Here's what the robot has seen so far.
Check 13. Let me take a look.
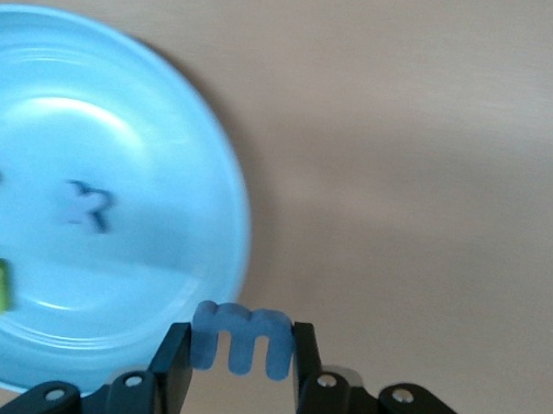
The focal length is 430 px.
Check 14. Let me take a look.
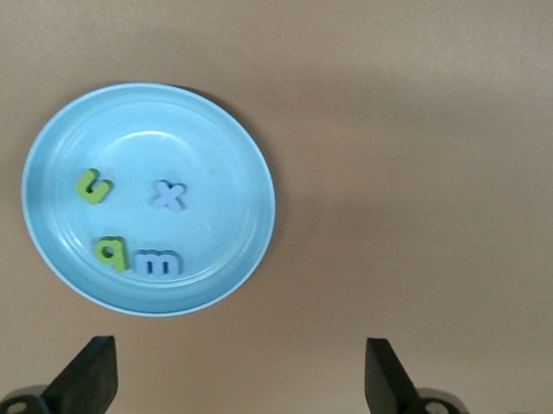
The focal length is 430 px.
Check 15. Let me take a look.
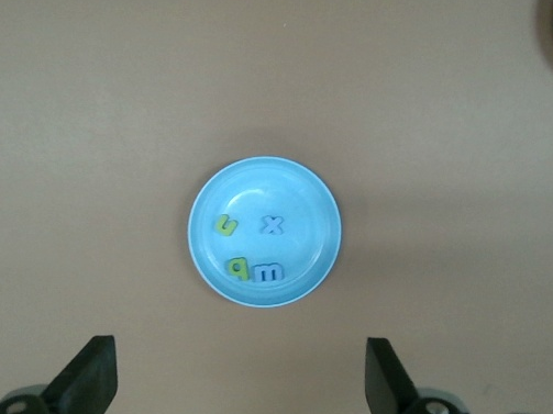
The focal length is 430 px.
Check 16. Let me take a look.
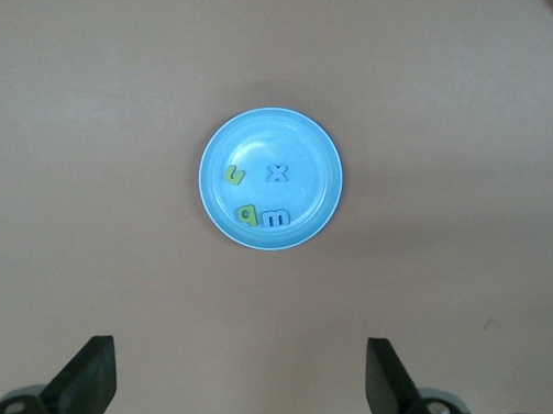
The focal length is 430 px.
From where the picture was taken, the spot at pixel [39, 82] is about 58.0 cm away.
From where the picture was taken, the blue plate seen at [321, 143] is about 59.8 cm away.
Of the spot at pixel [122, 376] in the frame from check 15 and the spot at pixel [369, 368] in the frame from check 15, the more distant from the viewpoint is the spot at pixel [122, 376] in the frame from check 15.
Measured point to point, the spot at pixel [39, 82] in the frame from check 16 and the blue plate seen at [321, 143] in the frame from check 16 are 40.3 cm apart.
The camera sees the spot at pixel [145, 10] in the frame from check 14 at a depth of 31.5 cm.
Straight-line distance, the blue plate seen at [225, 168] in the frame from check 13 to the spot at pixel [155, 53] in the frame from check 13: 6.9 cm.
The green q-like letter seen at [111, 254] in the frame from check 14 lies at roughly 37.4 cm from the camera.
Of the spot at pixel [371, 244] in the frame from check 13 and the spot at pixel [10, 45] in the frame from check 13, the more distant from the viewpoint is the spot at pixel [371, 244] in the frame from check 13.
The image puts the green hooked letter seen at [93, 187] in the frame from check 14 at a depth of 35.1 cm.
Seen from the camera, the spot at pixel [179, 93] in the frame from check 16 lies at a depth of 59.3 cm.
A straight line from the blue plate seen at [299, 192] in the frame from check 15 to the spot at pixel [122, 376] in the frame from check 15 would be 35.2 cm long.
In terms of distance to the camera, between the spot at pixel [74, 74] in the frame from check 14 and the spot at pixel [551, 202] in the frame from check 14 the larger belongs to the spot at pixel [551, 202] in the frame from check 14.
